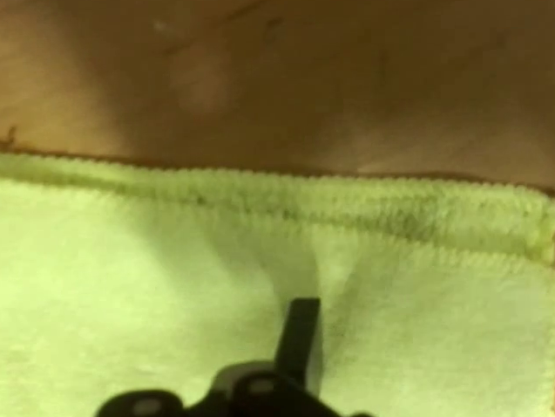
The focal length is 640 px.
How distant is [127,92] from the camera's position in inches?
5.99

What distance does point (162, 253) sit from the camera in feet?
0.548

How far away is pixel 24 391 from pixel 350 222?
0.101m

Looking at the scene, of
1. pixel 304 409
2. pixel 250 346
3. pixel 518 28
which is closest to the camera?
pixel 304 409

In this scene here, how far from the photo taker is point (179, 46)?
0.147 metres

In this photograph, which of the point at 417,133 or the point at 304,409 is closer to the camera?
the point at 304,409

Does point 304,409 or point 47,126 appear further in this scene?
point 47,126

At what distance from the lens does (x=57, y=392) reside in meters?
0.185

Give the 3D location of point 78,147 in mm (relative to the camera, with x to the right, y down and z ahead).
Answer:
(-46, -14, 159)

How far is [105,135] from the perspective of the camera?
0.517 ft

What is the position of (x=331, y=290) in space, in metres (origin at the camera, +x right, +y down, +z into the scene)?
(0.014, 0.021, 0.166)

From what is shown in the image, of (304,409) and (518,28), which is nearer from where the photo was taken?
(304,409)

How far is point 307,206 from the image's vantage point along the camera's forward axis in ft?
0.532

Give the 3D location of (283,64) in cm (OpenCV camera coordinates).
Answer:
(0.2, -3.2, 14.8)

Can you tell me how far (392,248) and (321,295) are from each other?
0.074ft

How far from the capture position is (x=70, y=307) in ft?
0.576

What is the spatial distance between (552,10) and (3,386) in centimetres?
17.1

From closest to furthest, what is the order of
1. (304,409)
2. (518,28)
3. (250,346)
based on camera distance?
(304,409) → (518,28) → (250,346)

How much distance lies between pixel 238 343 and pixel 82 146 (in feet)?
0.208

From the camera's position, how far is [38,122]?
156 mm

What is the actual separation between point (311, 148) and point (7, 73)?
0.224 feet

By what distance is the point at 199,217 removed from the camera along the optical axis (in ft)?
0.534
